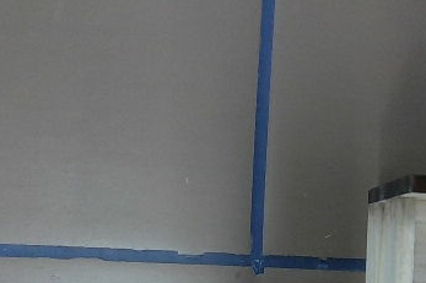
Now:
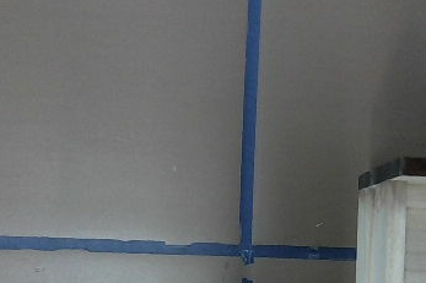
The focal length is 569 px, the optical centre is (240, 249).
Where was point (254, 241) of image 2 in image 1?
[265, 252]
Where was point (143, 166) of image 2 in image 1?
[157, 177]
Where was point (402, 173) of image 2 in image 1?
[411, 190]
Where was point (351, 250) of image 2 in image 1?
[360, 262]
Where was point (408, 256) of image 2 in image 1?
[416, 269]
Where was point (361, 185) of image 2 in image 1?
[371, 199]
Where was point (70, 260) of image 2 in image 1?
[85, 268]
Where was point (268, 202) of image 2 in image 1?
[278, 214]
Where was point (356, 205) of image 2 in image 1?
[366, 218]
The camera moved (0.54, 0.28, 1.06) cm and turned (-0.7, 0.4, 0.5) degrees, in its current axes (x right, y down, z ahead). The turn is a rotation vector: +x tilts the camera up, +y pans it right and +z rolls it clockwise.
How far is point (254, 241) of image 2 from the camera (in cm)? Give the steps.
In image 1: (265, 252)
Lens distortion: small
Corrected for the turn = (265, 252) rotated by (0.7, -0.4, -0.5) degrees = (261, 245)
Parallax in x = 261 - 254 = 7 px, too small to triangulate
Depth: about 44.5 cm
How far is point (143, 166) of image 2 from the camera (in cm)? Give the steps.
In image 1: (157, 177)
Lens distortion: small
Corrected for the turn = (157, 177) rotated by (0.7, -0.4, -0.5) degrees = (152, 171)
Parallax in x = 152 - 143 = 9 px, too small to triangulate
Depth: about 43.6 cm
